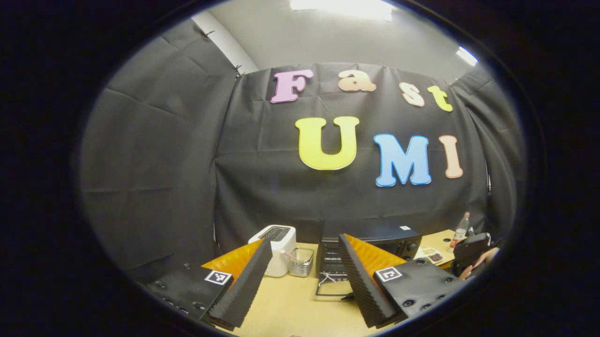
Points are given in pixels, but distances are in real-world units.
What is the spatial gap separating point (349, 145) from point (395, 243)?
569 millimetres

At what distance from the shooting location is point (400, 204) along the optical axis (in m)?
0.656

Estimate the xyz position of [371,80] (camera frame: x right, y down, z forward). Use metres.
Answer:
(0.511, -0.746, 0.799)

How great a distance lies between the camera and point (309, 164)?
76.6 centimetres

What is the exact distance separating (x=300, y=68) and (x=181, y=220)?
1.424 metres

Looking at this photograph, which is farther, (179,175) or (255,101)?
(255,101)

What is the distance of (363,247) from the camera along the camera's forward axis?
0.353 feet

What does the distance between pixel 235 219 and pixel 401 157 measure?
1042 millimetres

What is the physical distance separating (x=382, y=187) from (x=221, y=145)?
986 millimetres

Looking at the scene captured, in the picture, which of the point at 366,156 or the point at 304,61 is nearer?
the point at 366,156

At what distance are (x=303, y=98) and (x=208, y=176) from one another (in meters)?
0.804

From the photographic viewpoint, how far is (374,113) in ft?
2.481

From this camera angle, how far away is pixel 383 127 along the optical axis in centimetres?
73.3

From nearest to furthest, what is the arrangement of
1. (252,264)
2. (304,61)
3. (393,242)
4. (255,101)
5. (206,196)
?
(252,264)
(393,242)
(206,196)
(255,101)
(304,61)

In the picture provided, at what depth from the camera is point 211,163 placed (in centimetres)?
78.7

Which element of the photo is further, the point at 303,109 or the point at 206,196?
the point at 303,109

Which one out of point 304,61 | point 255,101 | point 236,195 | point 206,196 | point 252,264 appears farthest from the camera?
point 304,61

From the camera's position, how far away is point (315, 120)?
810 millimetres

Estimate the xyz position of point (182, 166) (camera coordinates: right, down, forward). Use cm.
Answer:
(-58.1, -2.4, 56.5)

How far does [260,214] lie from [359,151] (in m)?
0.669

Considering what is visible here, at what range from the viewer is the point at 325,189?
29.38 inches

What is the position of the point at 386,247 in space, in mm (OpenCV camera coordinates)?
(272, 275, 359)

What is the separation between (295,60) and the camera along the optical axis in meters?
1.918
